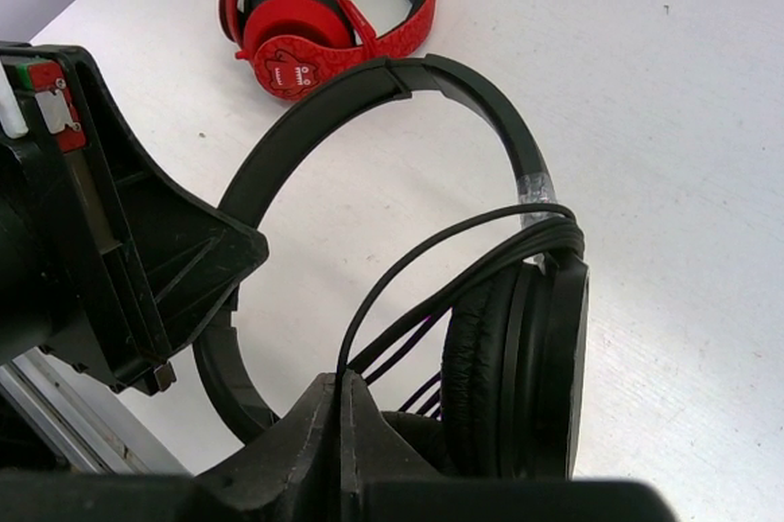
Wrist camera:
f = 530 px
Input: Which way should the end effector shift to line up with the red headphones, left or right?
Output: Left
Input: In which lateral direction, left or right, does the earcup near 473,354 sit relative to the gripper?
Output: Right
Input: If we only count the gripper's forward direction, how far is the red headphones from the fingertips? (in mm) Roughly is fine.
Output: 331 millimetres
Input: What's the along-axis gap between the gripper tips and the earcup near 473,354? (in mm) Roughly is fine.
Output: 7 millimetres
